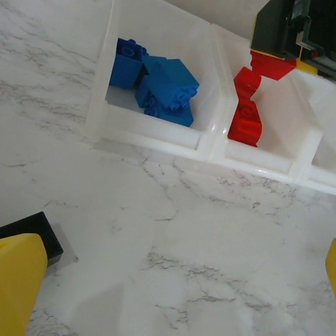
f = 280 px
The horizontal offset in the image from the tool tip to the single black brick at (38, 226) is 9.5 centimetres left.
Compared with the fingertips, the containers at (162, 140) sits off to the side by 2.3 centimetres left.
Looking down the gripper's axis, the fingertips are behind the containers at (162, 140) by 16.8 centimetres.
